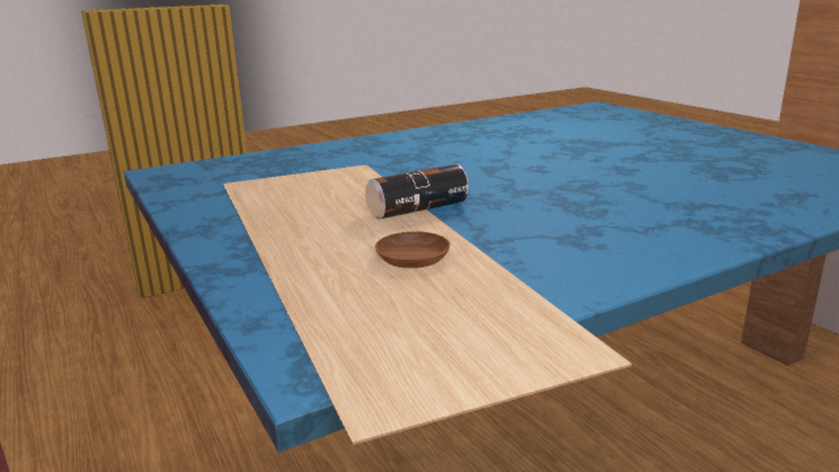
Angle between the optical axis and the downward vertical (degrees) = 69
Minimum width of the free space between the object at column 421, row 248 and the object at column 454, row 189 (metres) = 0.069
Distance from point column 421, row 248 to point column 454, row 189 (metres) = 0.147
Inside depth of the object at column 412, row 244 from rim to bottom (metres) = 0.011
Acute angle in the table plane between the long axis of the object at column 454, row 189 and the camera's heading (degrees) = 61
